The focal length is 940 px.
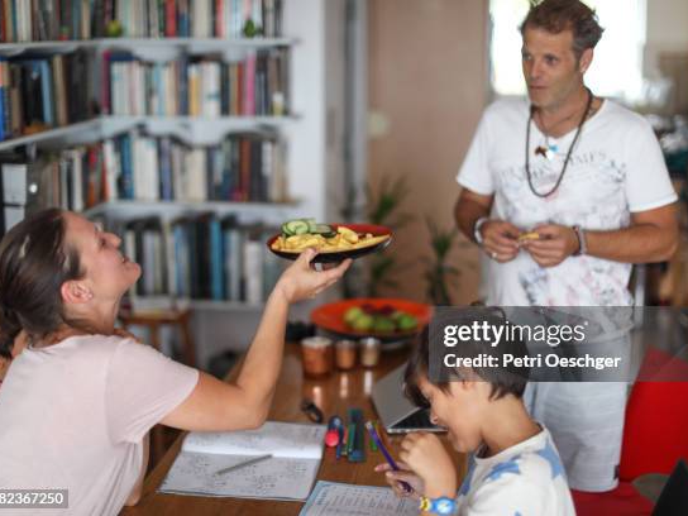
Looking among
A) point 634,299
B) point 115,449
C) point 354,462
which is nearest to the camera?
point 115,449

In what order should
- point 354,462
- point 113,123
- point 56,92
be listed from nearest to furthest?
point 354,462 < point 56,92 < point 113,123

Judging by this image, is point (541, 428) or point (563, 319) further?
point (563, 319)

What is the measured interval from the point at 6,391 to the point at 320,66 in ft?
8.61

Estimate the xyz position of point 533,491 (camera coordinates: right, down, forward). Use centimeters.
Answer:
(28, 34, 138)

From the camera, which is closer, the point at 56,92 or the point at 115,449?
the point at 115,449

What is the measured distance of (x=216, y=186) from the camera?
4.02 meters

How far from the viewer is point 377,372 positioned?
92.9 inches

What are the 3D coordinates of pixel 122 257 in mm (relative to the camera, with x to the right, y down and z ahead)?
(-375, -1, 1601)

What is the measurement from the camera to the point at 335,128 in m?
4.36

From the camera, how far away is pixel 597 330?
80.8 inches

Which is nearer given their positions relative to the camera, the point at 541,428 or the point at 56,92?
the point at 541,428

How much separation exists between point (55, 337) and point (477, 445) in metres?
0.71

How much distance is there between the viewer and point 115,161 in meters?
3.99

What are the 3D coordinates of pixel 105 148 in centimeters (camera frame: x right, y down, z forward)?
(-99, -45, 394)

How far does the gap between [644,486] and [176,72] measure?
2.43m

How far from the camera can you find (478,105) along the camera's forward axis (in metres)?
5.00

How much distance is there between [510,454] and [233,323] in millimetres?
2976

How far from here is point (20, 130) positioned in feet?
10.1

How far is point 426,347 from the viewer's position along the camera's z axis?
59.8 inches

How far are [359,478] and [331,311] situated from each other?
0.92 meters

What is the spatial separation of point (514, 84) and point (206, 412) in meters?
3.95

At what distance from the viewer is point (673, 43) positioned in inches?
216
